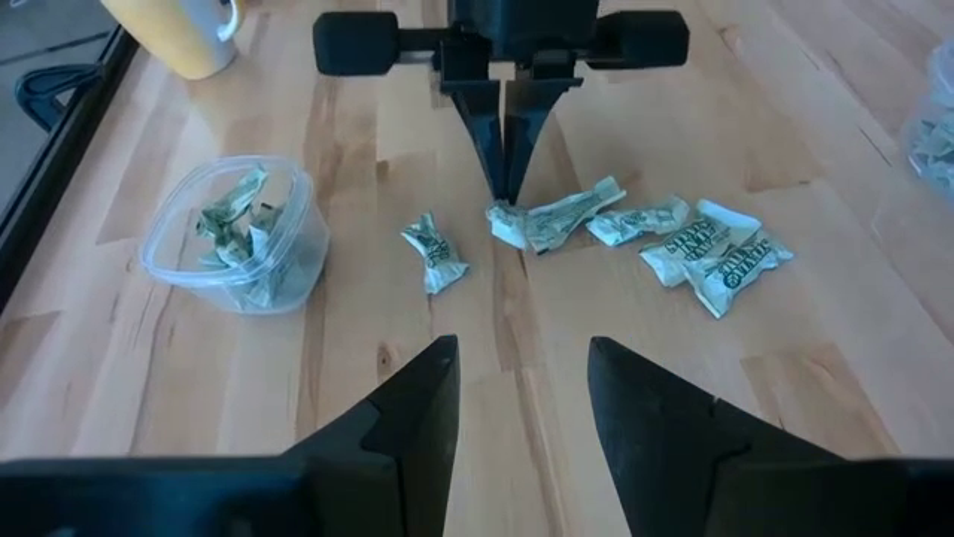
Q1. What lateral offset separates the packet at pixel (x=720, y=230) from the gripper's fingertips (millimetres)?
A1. It's 115 mm right.

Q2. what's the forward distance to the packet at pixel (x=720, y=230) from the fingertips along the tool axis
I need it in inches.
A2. About 5.9 in along the axis.

